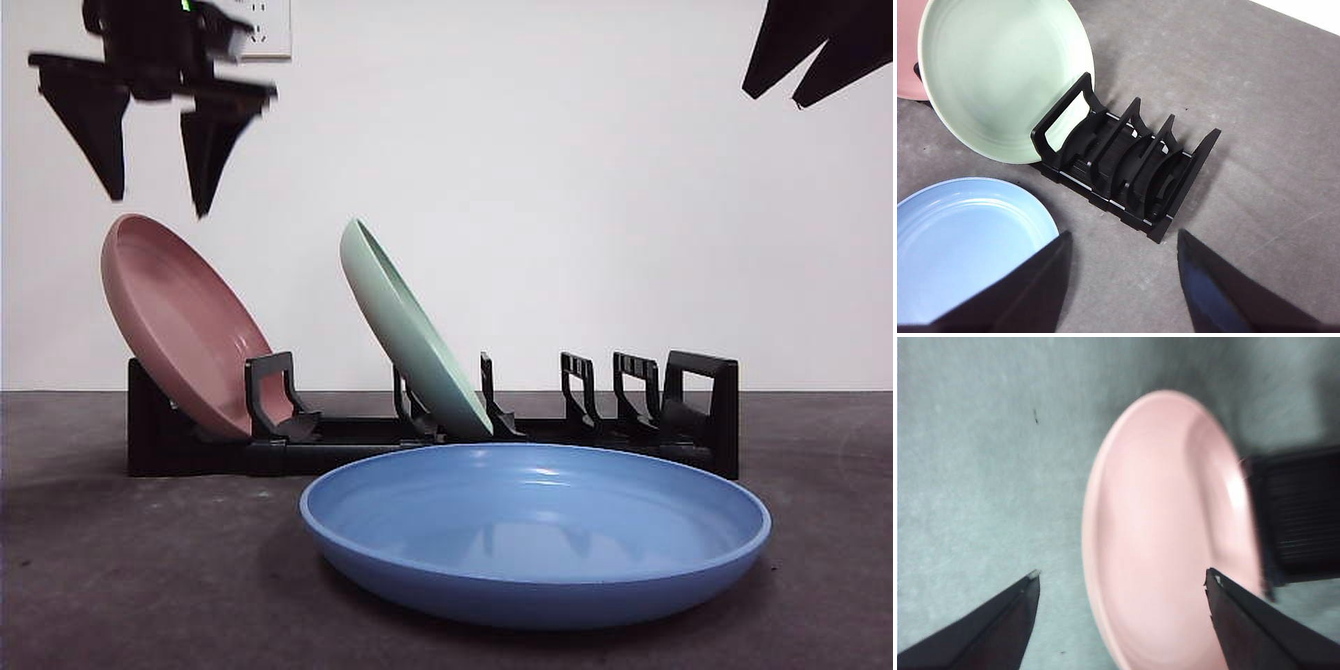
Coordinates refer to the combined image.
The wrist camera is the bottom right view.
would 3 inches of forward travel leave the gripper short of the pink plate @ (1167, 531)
Yes
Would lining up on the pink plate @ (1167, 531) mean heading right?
Yes
